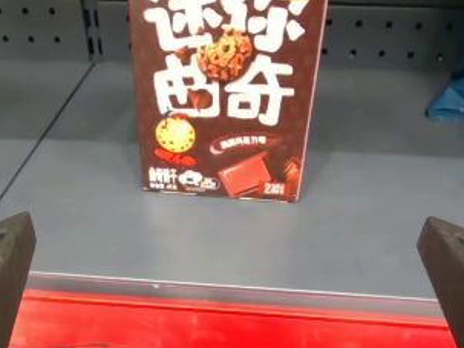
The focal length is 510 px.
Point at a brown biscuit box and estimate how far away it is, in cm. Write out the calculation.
Pixel: (225, 25)
Opposite edges: (137, 85), (314, 85)
Span in pixels = 314 - 137 = 177 px
True span ≈ 9.0 cm
Distance from the camera = focal length * true span / span in pixels = 510 * 9.0 / 177 = 25.9 cm
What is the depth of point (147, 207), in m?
0.29
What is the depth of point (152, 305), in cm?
23.6
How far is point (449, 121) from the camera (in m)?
0.38
